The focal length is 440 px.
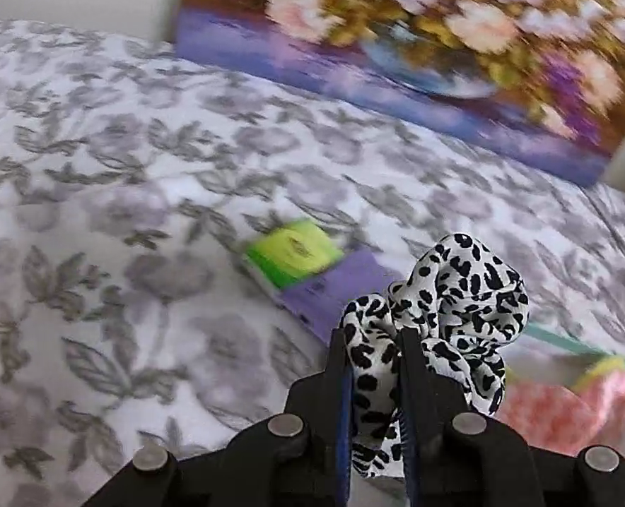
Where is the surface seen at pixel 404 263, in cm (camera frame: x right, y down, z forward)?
(8.0, 0.9, 37.3)

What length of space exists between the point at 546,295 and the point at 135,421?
37.5 cm

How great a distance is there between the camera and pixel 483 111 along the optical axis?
47.3 cm

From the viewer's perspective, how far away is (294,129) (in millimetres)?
452

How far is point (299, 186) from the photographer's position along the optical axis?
38.6 cm

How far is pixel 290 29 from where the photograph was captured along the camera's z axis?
1.486 feet

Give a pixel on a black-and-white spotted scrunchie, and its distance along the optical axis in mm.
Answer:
[451,302], 145 mm

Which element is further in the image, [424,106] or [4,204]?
[424,106]

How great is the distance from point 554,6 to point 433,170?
0.239m

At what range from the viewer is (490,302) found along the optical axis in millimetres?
144

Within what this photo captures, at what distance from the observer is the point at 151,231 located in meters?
0.342

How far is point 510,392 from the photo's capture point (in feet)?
0.787

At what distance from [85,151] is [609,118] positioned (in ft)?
1.976

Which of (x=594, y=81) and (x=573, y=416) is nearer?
(x=573, y=416)

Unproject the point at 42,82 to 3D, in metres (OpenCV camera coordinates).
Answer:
(-0.339, -0.200, 0.428)

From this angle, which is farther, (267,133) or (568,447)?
(267,133)

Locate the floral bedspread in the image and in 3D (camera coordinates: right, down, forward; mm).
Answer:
[15, 204], at (-270, -39, 324)

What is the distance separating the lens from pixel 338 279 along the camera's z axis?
1.035 feet

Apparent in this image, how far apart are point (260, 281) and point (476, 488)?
0.925 ft
